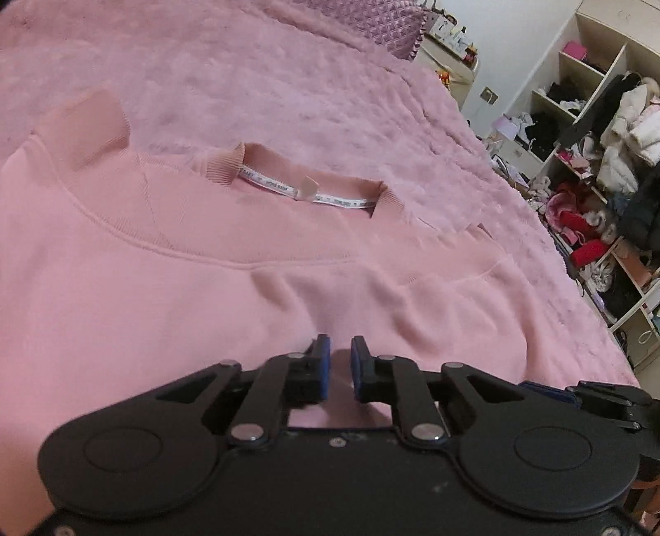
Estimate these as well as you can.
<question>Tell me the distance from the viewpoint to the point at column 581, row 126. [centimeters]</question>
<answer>roughly 145.6 centimeters</answer>
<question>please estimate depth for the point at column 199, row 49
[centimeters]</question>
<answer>roughly 46.2 centimeters</answer>
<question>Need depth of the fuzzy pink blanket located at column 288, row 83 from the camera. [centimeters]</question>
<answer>roughly 51.9 centimeters</answer>
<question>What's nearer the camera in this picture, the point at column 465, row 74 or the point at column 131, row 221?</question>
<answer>the point at column 131, row 221</answer>
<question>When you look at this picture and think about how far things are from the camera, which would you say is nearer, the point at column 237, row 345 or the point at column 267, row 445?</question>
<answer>the point at column 267, row 445</answer>
